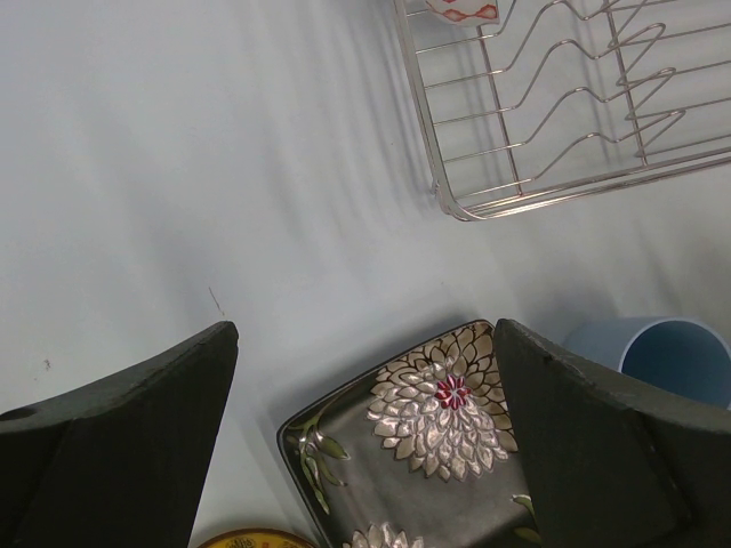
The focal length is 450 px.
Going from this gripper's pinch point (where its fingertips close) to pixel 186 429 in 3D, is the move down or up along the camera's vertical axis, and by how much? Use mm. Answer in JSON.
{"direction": "down", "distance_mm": 20}

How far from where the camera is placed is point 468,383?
1.189 ft

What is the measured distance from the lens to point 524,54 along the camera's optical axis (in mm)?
373

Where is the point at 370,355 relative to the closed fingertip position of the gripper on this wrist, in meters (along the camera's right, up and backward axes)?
(0.003, -0.046, -0.217)

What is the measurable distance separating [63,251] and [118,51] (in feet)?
0.534

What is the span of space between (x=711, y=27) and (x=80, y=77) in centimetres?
52.8

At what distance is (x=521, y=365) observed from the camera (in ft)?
0.405

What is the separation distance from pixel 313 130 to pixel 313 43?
0.232ft

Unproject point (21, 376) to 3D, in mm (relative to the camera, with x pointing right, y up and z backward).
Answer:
(-272, -77, -345)

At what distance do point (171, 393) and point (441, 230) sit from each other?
296 millimetres

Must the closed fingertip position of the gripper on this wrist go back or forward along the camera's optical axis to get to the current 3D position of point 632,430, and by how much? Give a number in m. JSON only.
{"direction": "back", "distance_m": 0.078}

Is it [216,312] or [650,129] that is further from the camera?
[650,129]

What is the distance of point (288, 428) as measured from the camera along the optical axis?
1.088 feet

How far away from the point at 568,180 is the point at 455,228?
0.350ft

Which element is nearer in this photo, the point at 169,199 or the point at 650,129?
the point at 169,199

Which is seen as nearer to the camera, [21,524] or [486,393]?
[21,524]

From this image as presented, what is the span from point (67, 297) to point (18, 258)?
0.155 feet

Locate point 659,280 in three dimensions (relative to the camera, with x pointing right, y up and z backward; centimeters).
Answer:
(25.4, -0.2, -38.7)

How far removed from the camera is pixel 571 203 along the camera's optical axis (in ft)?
1.243

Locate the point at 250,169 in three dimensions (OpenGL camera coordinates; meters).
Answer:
(-0.095, 0.087, -0.357)

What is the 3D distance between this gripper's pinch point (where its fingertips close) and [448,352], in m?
0.221

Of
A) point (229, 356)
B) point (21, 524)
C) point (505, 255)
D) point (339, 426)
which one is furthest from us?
point (505, 255)

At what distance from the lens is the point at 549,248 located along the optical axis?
37.8cm

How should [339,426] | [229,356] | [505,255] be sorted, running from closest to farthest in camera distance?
[229,356]
[339,426]
[505,255]

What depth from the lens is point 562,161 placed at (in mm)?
377

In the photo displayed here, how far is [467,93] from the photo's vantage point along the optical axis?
1.214 ft

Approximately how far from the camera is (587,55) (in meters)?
0.375
